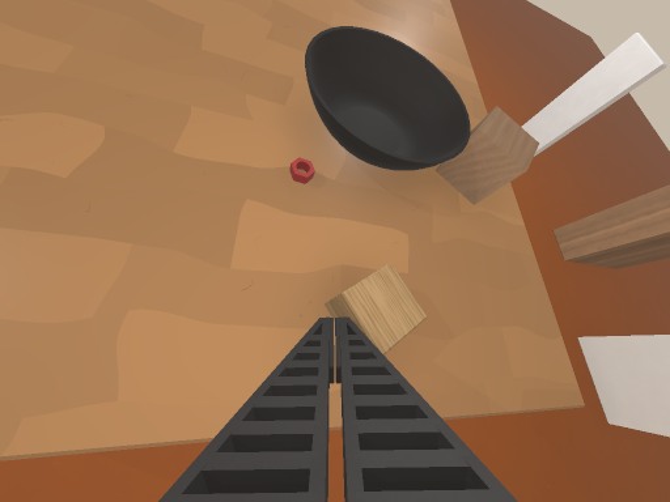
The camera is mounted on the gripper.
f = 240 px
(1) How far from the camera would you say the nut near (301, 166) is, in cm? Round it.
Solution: 18 cm.
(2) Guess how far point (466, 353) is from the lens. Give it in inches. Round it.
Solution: 7 in.
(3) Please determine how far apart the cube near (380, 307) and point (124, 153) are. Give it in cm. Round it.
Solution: 18 cm.
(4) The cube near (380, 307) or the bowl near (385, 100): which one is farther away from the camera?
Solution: The bowl.
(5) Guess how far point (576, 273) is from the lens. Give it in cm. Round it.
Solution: 145 cm.
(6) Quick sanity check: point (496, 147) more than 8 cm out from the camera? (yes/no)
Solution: Yes.
